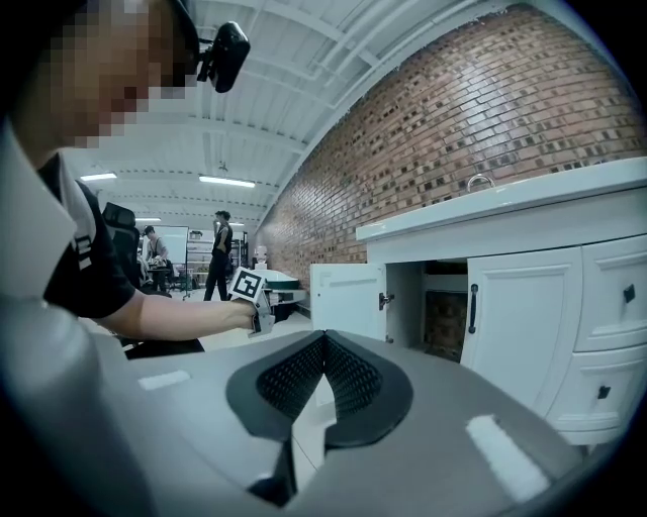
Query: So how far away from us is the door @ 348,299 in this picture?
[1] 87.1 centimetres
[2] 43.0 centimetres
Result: [2] 43.0 centimetres
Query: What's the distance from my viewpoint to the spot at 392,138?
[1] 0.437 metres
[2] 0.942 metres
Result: [2] 0.942 metres
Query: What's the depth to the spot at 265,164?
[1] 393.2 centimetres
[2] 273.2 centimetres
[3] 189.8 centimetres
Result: [2] 273.2 centimetres
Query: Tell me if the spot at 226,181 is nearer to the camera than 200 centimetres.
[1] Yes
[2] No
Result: [2] No
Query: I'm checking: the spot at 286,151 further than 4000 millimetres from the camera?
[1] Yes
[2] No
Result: [2] No
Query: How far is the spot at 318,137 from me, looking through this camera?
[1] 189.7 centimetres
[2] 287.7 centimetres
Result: [1] 189.7 centimetres
